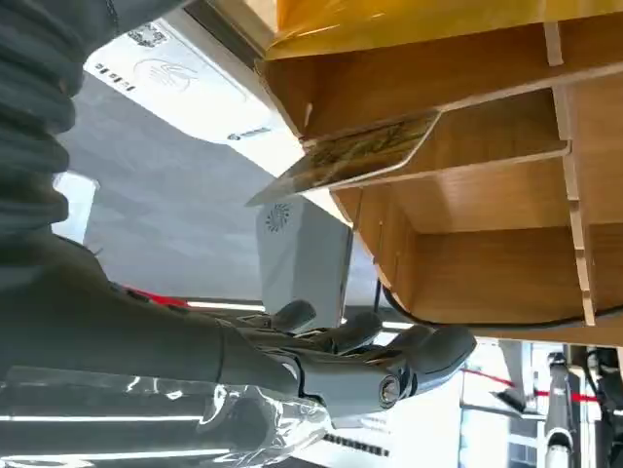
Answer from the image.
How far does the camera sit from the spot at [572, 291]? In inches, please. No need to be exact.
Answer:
Around 8 inches
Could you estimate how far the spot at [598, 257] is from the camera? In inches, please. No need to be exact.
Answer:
Around 8 inches
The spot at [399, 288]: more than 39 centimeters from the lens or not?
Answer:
Nope
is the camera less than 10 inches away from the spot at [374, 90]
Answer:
Yep
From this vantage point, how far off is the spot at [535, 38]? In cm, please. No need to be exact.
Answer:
Around 13 centimeters
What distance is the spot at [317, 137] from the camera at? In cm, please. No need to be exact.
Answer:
Around 17 centimeters
